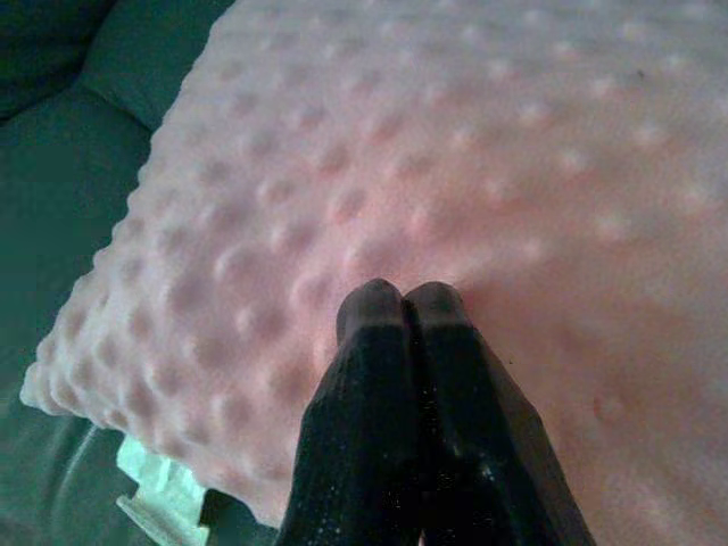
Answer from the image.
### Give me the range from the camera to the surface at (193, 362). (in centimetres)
The depth is 13.3cm.

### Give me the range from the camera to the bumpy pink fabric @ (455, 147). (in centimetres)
The depth is 12.1cm.

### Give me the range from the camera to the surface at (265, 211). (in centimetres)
The depth is 13.9cm.

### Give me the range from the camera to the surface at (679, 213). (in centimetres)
The depth is 10.8cm.

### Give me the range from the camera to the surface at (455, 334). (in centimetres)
The depth is 7.3cm.

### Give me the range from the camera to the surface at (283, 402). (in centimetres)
The depth is 12.3cm.

